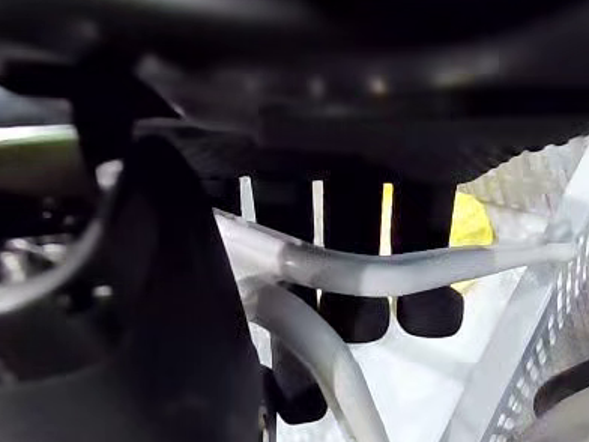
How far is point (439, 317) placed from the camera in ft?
0.413

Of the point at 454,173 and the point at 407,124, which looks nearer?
the point at 407,124

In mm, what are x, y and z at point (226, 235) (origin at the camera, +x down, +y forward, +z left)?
(3, 91, 13)

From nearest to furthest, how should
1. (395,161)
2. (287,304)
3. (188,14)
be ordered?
(188,14)
(395,161)
(287,304)

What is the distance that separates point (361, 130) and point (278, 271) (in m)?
0.040

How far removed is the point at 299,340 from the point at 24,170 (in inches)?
2.28

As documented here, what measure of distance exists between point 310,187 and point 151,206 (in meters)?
0.065

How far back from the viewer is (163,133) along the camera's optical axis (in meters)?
0.059

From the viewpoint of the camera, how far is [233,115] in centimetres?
5.5

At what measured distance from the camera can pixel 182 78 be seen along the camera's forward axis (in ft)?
0.166

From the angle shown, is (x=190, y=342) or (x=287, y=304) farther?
(x=287, y=304)

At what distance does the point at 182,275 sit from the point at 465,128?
0.132 feet

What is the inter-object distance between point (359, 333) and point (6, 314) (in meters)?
0.093

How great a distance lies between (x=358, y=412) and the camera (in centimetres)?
10.3

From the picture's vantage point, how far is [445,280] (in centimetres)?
10.4

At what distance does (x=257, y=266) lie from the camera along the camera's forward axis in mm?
90

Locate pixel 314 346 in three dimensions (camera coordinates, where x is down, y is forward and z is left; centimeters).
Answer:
(2.6, 9.2, -0.4)

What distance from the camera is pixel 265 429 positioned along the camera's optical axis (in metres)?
0.083

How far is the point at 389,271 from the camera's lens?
94mm

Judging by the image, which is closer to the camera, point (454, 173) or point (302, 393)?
point (454, 173)

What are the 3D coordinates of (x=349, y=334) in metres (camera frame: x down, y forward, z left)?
(0.031, 0.123, -0.015)

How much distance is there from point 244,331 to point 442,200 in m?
0.060

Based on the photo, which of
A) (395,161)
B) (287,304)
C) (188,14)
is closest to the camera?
(188,14)
